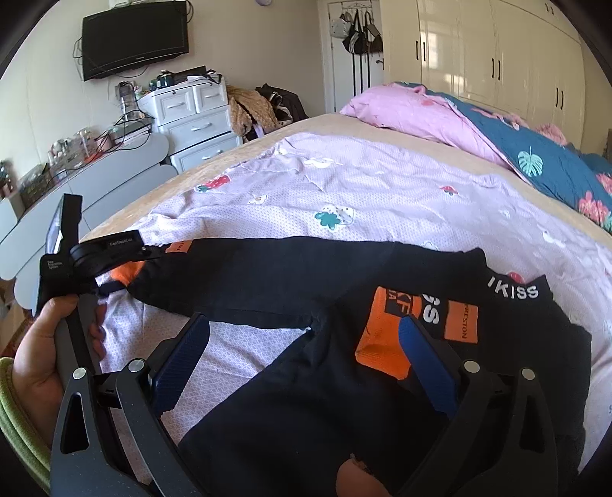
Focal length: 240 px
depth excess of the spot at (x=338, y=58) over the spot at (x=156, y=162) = 1.347 meters.
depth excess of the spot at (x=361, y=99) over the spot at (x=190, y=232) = 0.607 meters.
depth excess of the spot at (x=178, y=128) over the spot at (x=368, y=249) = 0.813 meters.
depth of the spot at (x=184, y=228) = 0.358 meters.
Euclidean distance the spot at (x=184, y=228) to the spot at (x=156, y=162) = 1.009 meters.
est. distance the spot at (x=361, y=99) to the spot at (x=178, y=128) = 1.039 meters.
